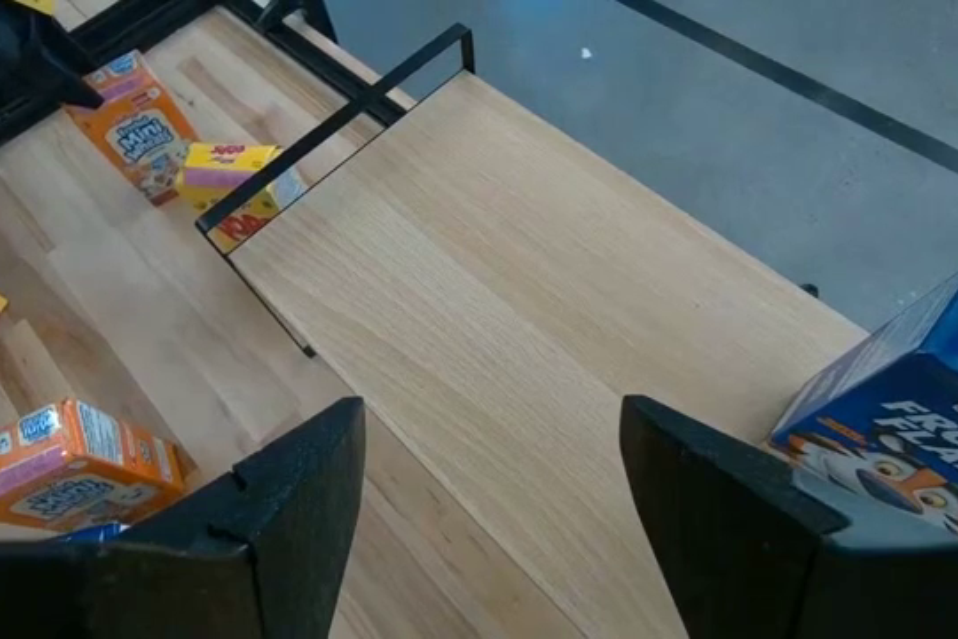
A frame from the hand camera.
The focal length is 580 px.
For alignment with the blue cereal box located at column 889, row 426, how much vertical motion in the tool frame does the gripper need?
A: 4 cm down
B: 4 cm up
A
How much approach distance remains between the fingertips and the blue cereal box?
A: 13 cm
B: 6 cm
B
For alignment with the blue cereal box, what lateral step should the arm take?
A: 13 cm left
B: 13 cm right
B
